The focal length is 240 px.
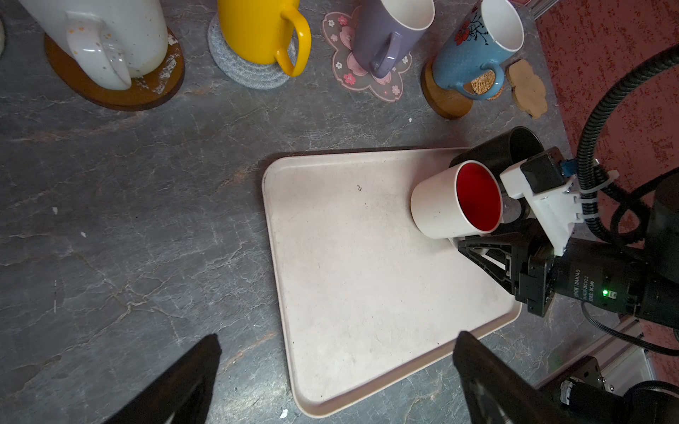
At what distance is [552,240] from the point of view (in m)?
0.24

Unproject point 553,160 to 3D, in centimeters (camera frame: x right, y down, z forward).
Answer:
(20.2, -4.3, 22.1)

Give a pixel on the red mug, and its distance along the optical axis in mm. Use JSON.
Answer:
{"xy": [437, 205], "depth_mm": 306}

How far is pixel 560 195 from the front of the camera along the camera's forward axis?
22.6 centimetres

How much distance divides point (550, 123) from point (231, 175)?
67.3cm

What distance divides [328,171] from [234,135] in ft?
0.39

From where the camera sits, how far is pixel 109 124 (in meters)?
0.24

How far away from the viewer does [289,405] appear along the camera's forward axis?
25.3 cm

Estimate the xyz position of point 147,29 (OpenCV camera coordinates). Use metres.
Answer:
(-0.160, -0.144, 0.202)

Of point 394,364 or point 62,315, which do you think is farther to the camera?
point 394,364

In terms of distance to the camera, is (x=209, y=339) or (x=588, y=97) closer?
(x=209, y=339)

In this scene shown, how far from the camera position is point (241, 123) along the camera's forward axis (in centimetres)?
28.4

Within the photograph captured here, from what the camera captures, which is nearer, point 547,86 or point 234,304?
point 234,304

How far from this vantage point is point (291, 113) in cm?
31.0

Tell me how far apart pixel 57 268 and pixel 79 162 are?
90 millimetres

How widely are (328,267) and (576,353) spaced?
0.51m

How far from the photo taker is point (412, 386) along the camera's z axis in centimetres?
30.9

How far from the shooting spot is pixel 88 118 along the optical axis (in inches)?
9.08
